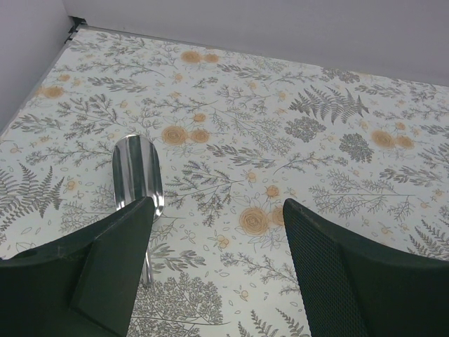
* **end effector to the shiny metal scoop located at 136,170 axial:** 13 cm
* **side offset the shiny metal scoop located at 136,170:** 10 cm left
